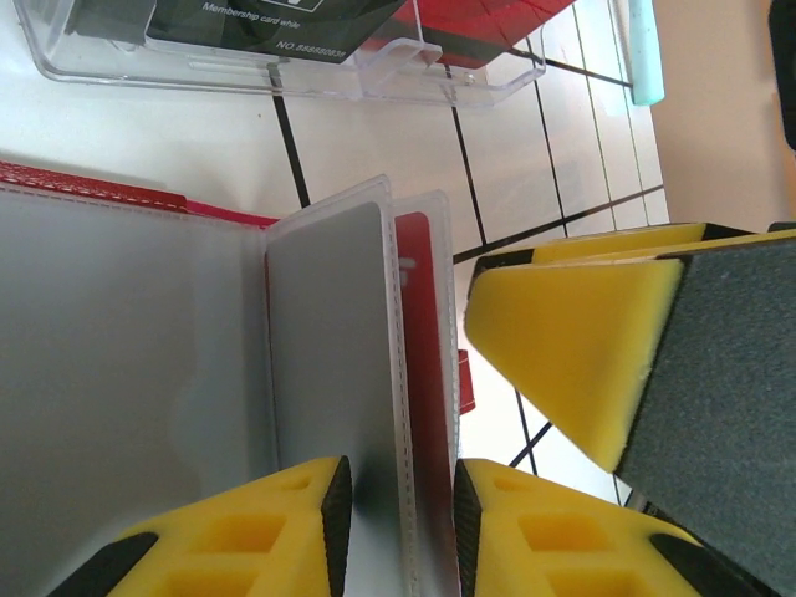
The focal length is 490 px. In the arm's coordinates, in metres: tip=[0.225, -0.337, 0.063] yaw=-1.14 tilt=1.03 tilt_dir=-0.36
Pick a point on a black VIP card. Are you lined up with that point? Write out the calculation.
Black VIP card: at (314, 30)
Where the gripper would land, going straight down: (403, 480)
Gap right in the image ≈ 0.001 m
Gap up in the image ≈ 0.117 m
Image right, in the arm's axes = (cos(yaw), sin(yaw)) = (cos(-1.14), sin(-1.14)) = (0.418, -0.909)
Image up, in the arm's axes = (-sin(yaw), cos(yaw)) = (0.909, 0.418)
Move = gap right × image right + gap up × image up = 0.001 × (0.418, -0.909) + 0.117 × (0.909, 0.418) = (0.107, 0.048) m
New position = tip + move = (0.225, -0.337) + (0.107, 0.048) = (0.332, -0.289) m
Length of the move = √(0.107² + 0.048²) = 0.117 m
Lined up (within 0.02 m)? 0.117 ≥ 0.02, so no
